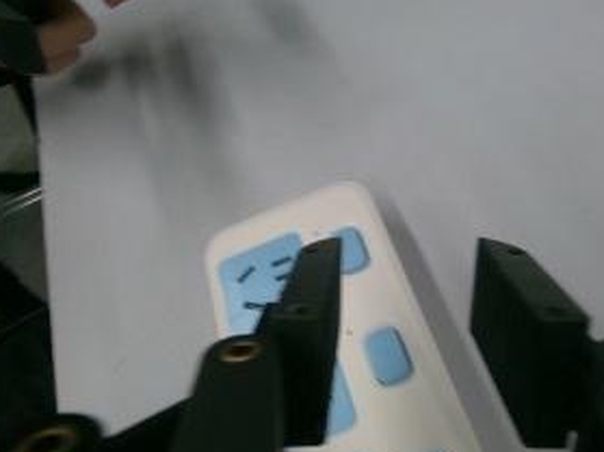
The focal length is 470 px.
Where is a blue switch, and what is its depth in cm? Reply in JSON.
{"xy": [388, 355], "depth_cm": 15.3}
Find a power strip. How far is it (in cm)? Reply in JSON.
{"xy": [401, 450], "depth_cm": 13.9}
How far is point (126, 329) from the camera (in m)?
0.214
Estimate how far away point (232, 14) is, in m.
0.313
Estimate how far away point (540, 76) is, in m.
0.232
